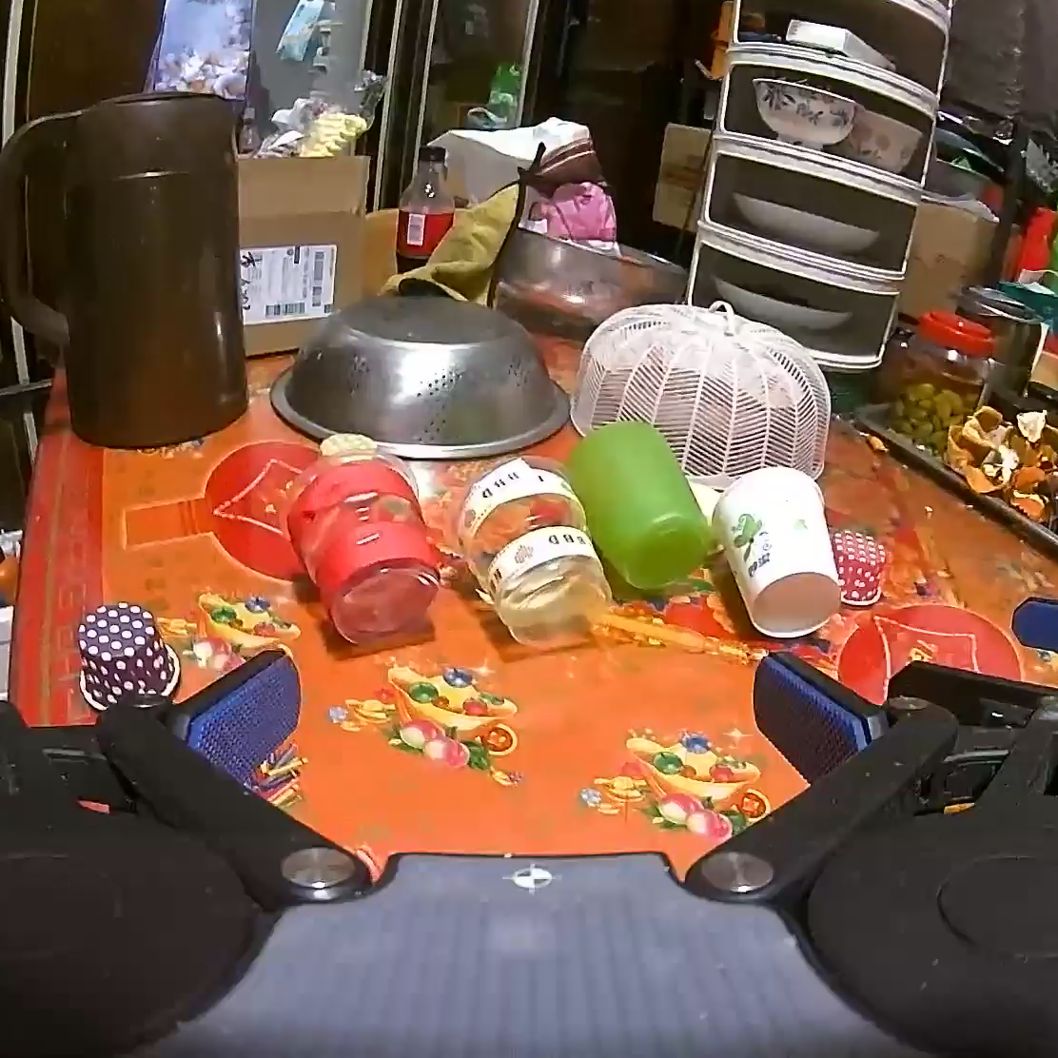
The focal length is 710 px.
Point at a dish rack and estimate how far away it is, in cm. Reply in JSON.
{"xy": [821, 126], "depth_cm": 55.3}
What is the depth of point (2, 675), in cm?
85.8
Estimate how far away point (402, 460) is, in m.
0.497
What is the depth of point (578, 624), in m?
0.362
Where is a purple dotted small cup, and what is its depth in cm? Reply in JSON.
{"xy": [123, 656], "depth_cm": 25.7}
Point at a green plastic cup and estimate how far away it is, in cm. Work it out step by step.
Position in the image: (638, 513)
Opposite edges: (598, 426), (677, 584)
Apparent size = sqrt((677 - 598)^2 + (584 - 426)^2) = 177 px
Actual size: about 10.1 cm
Distance = focal length * actual size / apparent size = 710 * 10.1 / 177 = 40.5 cm
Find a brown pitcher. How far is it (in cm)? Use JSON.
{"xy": [144, 267], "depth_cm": 42.6}
